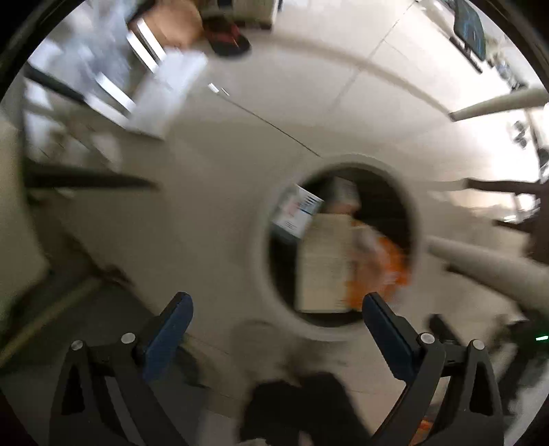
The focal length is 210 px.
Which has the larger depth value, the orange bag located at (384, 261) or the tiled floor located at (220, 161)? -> tiled floor
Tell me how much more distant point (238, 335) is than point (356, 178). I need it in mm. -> 258
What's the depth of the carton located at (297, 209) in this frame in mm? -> 279
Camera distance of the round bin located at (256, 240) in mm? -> 259
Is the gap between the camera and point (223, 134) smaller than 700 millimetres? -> yep
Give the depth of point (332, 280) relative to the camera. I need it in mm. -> 310
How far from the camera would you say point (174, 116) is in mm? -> 437
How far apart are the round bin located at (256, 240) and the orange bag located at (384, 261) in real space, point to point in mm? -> 188
